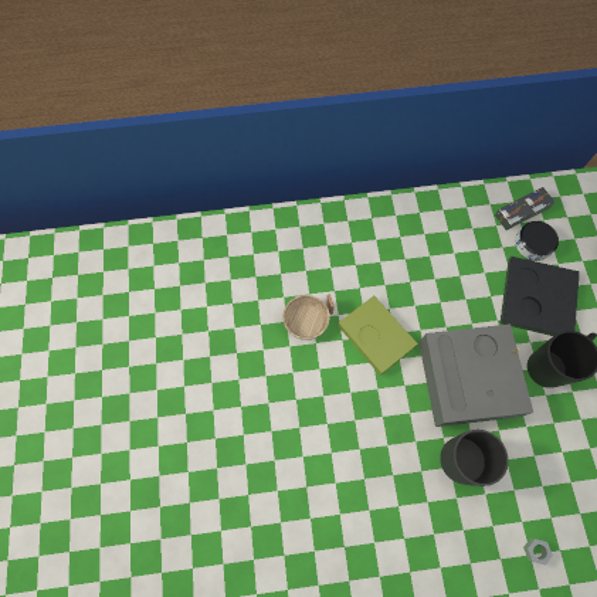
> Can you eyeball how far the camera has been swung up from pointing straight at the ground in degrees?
21
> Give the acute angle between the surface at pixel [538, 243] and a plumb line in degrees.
89
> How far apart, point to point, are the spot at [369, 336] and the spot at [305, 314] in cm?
14.5
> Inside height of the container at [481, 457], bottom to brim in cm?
10.5
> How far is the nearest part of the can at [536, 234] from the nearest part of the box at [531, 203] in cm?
1.4
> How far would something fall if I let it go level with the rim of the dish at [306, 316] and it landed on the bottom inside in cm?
3.0
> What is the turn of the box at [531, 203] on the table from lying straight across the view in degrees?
28
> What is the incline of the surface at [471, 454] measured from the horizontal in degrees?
1
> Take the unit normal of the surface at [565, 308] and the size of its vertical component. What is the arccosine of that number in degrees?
0
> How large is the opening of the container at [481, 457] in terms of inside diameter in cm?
8.7
